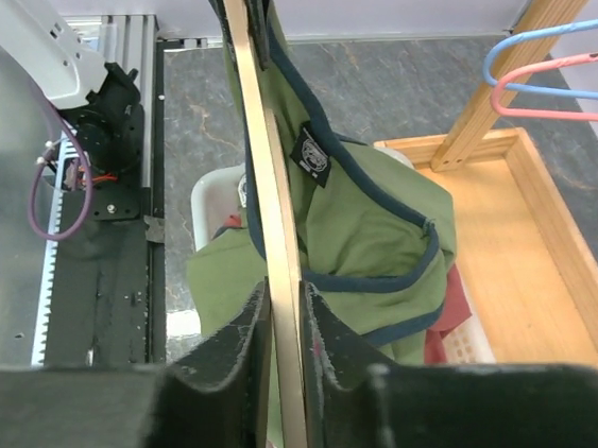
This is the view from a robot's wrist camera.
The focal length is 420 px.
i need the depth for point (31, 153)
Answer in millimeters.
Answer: approximately 587 mm
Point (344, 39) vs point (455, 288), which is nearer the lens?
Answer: point (455, 288)
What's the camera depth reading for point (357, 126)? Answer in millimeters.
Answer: approximately 663 mm
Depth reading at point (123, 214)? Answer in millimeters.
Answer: approximately 544 mm
